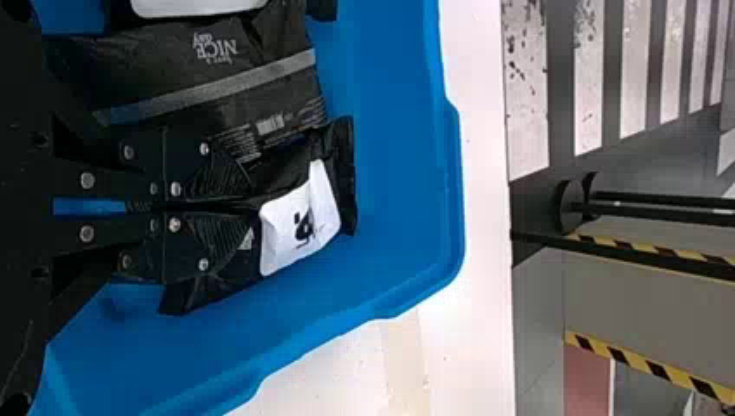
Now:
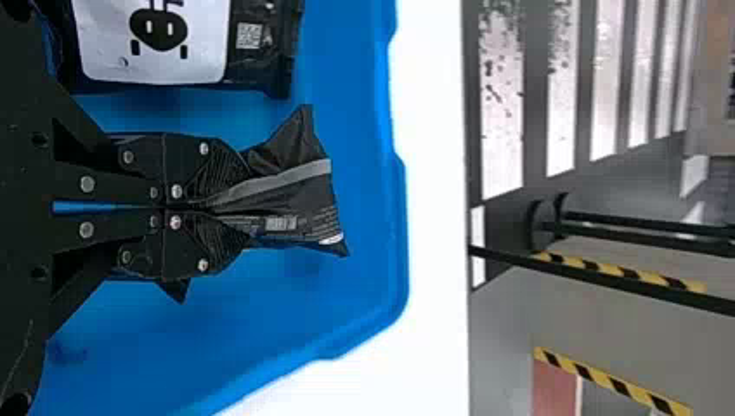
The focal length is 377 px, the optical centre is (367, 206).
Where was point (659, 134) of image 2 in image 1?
[693, 107]
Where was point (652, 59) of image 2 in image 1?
[684, 29]
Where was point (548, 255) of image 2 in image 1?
[578, 236]
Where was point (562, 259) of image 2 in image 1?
[593, 239]
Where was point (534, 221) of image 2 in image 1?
[562, 201]
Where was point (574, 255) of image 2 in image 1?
[605, 235]
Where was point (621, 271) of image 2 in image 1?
[656, 249]
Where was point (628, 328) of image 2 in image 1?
[666, 309]
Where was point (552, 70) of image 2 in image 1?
[577, 43]
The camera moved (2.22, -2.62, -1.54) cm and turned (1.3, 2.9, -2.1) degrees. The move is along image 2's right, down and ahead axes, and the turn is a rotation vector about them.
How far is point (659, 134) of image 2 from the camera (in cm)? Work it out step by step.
Match in image 1: (693, 107)
Lens distortion: small
With the camera's turn undone = (693, 107) rotated by (-1.3, -2.9, 2.1) degrees = (663, 131)
Shift in x = 663 - 659 = 4 px, too small to triangulate
Depth ≈ 402.1 cm
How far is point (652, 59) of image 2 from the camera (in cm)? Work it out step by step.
Match in image 1: (684, 29)
Lens distortion: small
With the camera's turn undone = (684, 29) rotated by (-1.3, -2.9, 2.1) degrees = (656, 57)
Shift in x = 656 - 652 = 4 px, too small to triangulate
Depth ≈ 353.8 cm
